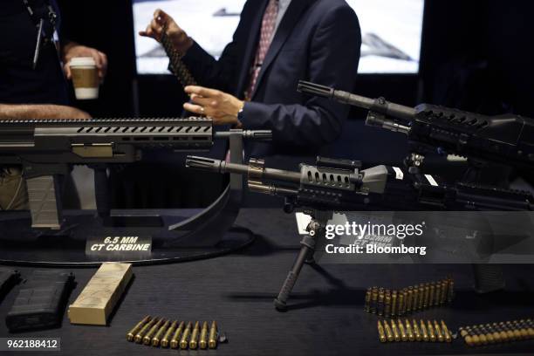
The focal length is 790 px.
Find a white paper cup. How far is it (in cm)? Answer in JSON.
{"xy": [85, 78], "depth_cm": 216.5}
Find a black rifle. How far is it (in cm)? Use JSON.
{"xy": [359, 195], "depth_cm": 162.8}
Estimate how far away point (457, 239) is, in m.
1.66
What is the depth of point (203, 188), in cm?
291.9
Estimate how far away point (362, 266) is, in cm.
177.8
